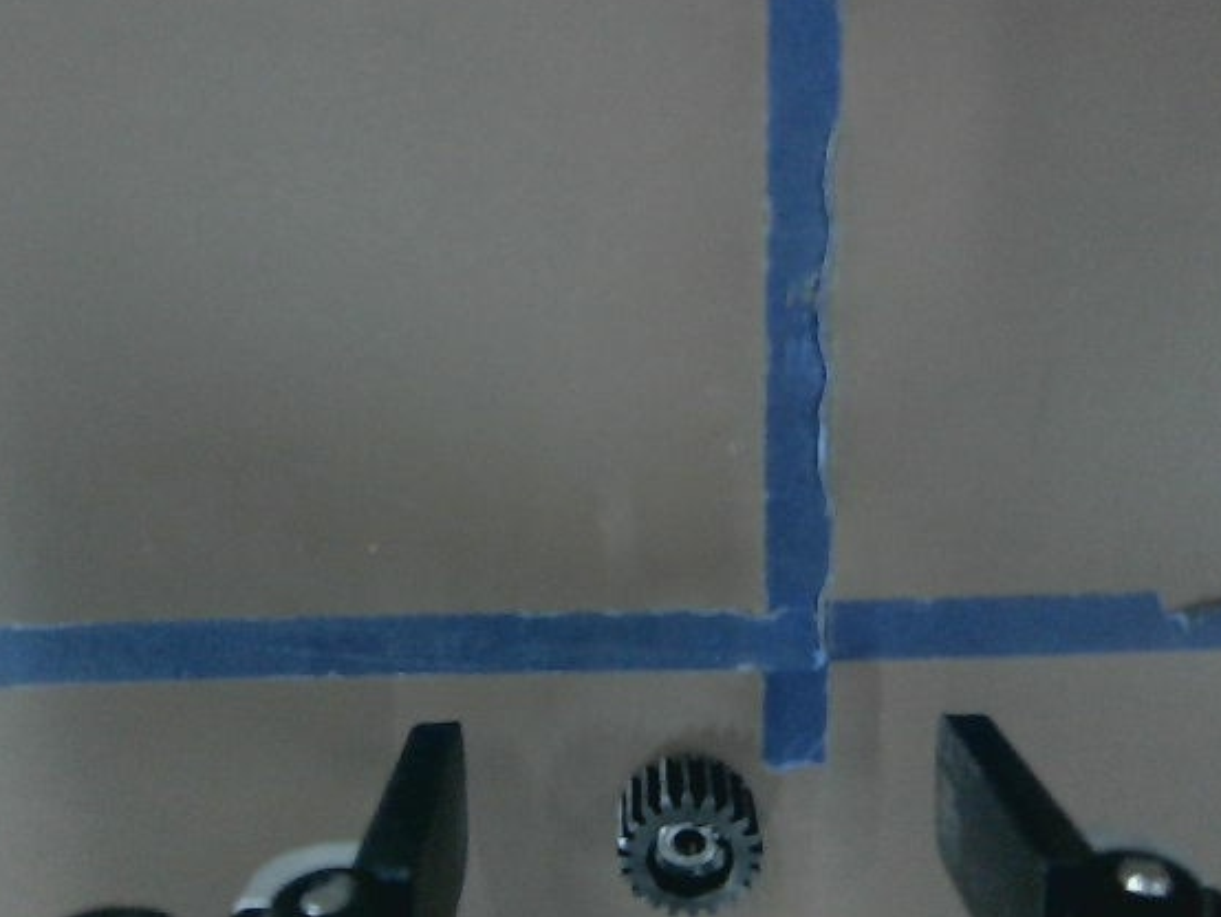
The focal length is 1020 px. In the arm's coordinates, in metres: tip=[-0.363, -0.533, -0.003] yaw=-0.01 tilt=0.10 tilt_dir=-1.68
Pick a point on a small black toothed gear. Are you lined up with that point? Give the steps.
Small black toothed gear: at (690, 834)
Spot straight below the gripper: (695, 761)
Gap right in the image ≈ 0.000 m
Gap up in the image ≈ -0.013 m
Image right, in the arm's axes = (cos(yaw), sin(yaw)) = (cos(-0.01), sin(-0.01)) = (1.000, -0.010)
Image up, in the arm's axes = (-sin(yaw), cos(yaw)) = (0.010, 1.000)
Move = gap right × image right + gap up × image up = 0.000 × (1.000, -0.010) + (-0.013) × (0.010, 1.000) = (0.000, -0.013) m
Goal = tip + move = (-0.363, -0.533) + (0.000, -0.013) = (-0.363, -0.546) m
Distance to move = √(0.000² + (-0.013)²) = 0.013 m
Lined up (within 0.02 m)? 0.013 < 0.02, so yes
